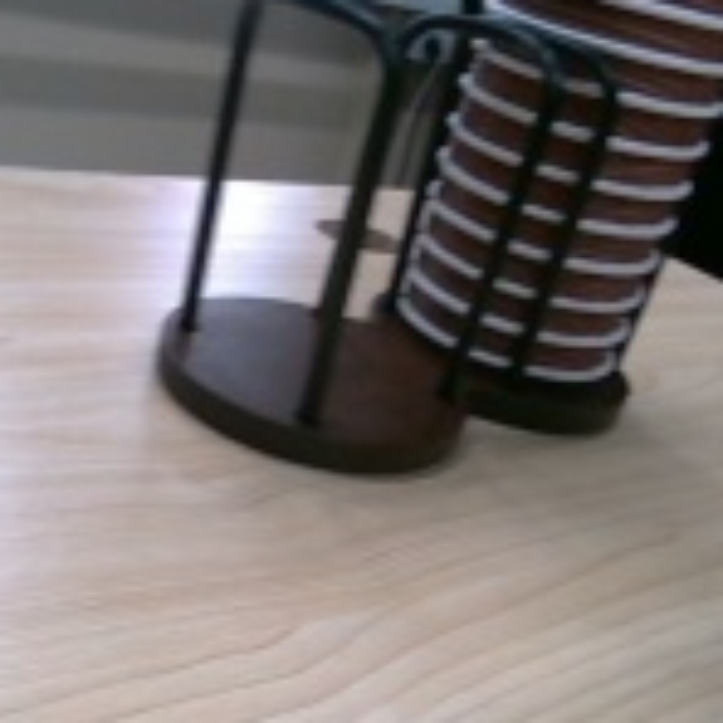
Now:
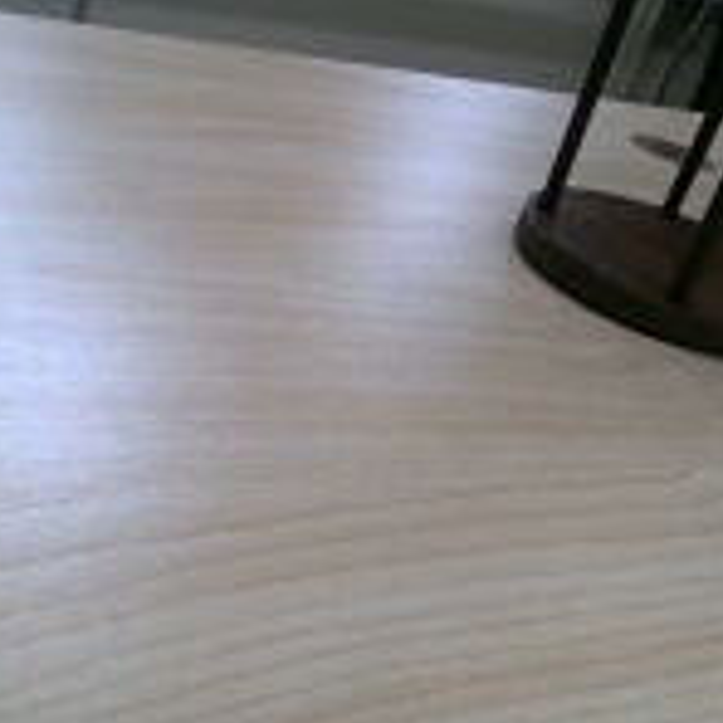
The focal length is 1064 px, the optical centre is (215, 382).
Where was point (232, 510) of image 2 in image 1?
out of view
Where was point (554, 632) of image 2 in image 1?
out of view
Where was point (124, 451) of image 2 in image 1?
out of view
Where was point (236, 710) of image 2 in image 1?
out of view
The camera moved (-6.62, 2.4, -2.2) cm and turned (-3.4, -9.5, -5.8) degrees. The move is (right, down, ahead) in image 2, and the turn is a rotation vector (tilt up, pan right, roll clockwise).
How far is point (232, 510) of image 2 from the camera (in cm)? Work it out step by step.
Same point in image 1: out of view, so can't triangulate
Depth ≈ 21.3 cm
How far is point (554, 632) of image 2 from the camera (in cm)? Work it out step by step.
Same point in image 1: out of view, so can't triangulate
Depth ≈ 20.4 cm
